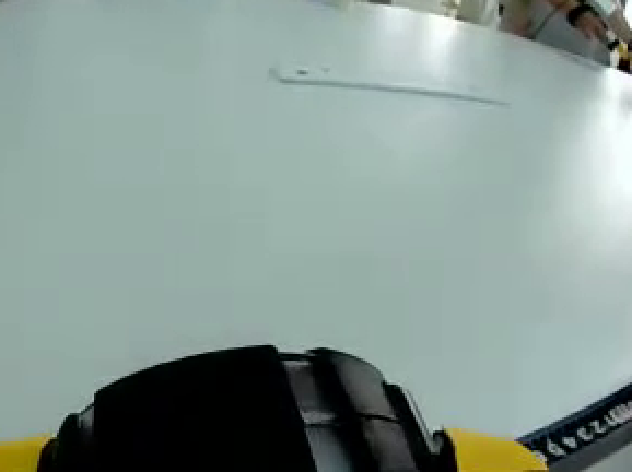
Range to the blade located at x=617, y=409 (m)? Its depth is about 0.190 m.
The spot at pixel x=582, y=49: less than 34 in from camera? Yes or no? no
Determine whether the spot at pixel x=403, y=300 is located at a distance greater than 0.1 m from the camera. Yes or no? yes
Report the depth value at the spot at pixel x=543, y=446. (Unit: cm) 16.8 cm or so.
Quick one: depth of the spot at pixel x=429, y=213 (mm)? It's roughly 303 mm from the lens.
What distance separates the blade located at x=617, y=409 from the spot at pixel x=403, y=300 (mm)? Roughly 133 mm in a straight line.
